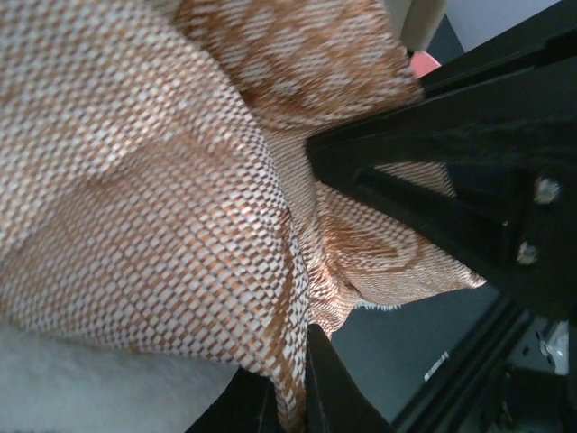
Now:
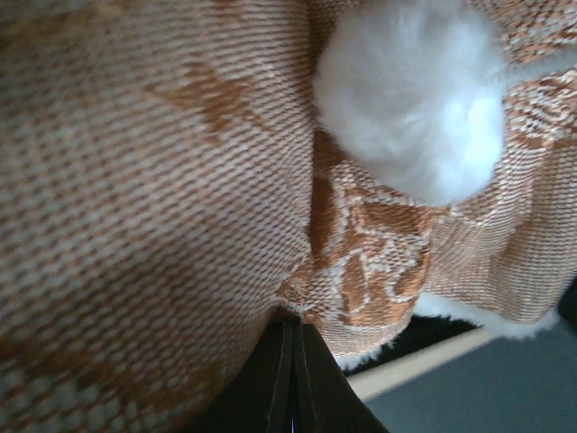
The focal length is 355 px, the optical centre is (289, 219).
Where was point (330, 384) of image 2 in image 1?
on the gripper
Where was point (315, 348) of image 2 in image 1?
on the gripper
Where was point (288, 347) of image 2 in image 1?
on the gripper
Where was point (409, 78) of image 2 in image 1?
out of view
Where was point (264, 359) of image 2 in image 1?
on the gripper
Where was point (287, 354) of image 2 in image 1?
on the gripper
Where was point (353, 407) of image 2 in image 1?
on the gripper
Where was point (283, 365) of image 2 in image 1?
on the gripper
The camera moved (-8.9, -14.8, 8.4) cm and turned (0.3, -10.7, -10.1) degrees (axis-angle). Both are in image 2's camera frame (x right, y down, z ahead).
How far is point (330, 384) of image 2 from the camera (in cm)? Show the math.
Match in image 1: it moves with the camera, so can't triangulate
Depth by eye: about 6.2 cm
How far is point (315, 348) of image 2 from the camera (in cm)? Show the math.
Match in image 1: it moves with the camera, so can't triangulate
Depth by eye: about 7.6 cm
